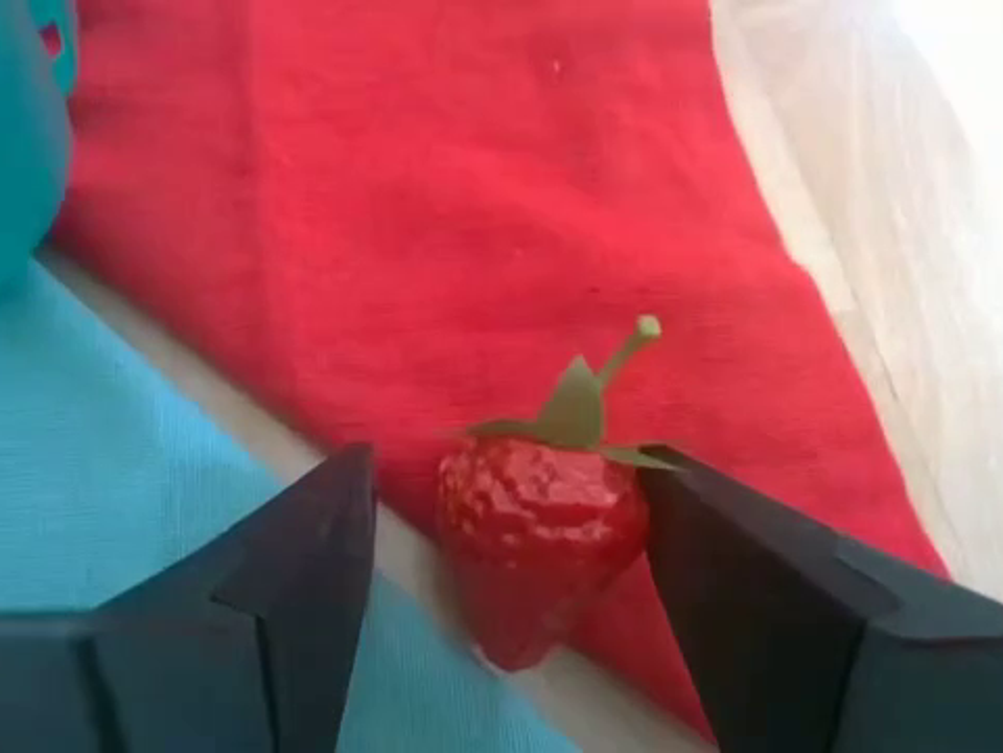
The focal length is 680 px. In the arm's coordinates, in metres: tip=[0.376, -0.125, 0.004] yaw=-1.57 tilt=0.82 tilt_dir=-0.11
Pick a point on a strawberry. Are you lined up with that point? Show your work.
Strawberry: pixel (542, 513)
Where the gripper would land if it went straight down: (495, 488)
Error right in the image ≈ 0.003 m
Error up in the image ≈ -0.008 m
Image right, in the arm's axes = (cos(yaw), sin(yaw)) = (cos(-1.57), sin(-1.57)) = (0.001, -1.000)
Image up, in the arm's axes = (-sin(yaw), cos(yaw)) = (1.000, 0.001)
Move = error right × image right + error up × image up = 0.003 × (0.001, -1.000) + (-0.008) × (1.000, 0.001) = (-0.008, -0.003) m
Target = tip + move = (0.376, -0.125) + (-0.008, -0.003) = (0.368, -0.128) m
Length of the move = √((-0.008)² + (-0.003)²) = 0.009 m
Lined up (within 0.02 m)? 0.009 < 0.02, so yes
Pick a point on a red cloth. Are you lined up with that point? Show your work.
Red cloth: pixel (454, 191)
Where the gripper would land if it went straight down: (495, 488)
Error right in the image ≈ -0.005 m
Error up in the image ≈ 0.064 m
Image right, in the arm's axes = (cos(yaw), sin(yaw)) = (cos(-1.57), sin(-1.57)) = (0.001, -1.000)
Image up, in the arm's axes = (-sin(yaw), cos(yaw)) = (1.000, 0.001)
Move = error right × image right + error up × image up = -0.005 × (0.001, -1.000) + 0.064 × (1.000, 0.001) = (0.064, 0.005) m
Target = tip + move = (0.376, -0.125) + (0.064, 0.005) = (0.440, -0.120) m
Length of the move = √(0.064² + 0.005²) = 0.064 m
Lined up (within 0.02 m)? 0.064 ≥ 0.02, so no
